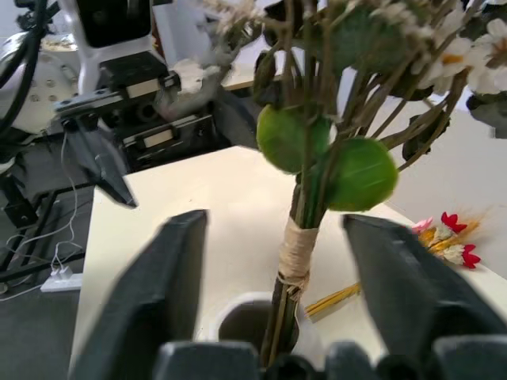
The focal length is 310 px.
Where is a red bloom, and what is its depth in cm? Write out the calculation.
Position in the image: (449, 221)
Endpoints: (443, 212), (461, 230)
Size in the image = sqrt((461 - 443)**2 + (230 - 212)**2) = 25 px
True size ~ 3.0 cm
Distance = focal length * true size / size in the image = 310 * 3.0 / 25 = 37.2 cm
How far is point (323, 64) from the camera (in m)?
0.076
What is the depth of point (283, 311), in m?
0.114
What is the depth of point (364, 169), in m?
0.086
